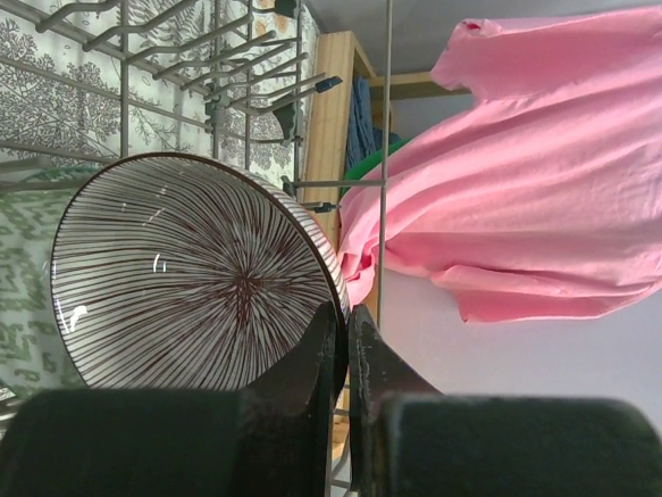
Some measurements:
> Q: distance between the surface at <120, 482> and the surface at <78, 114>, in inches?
About 12.3 in apart.
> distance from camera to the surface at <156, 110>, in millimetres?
Estimated at 347 mm.
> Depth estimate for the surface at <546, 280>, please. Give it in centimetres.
Somewhere near 63.4 cm.
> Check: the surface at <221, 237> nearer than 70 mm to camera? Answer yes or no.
no
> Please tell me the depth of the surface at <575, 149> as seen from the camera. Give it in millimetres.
The camera is 507 mm from the surface at <575, 149>.
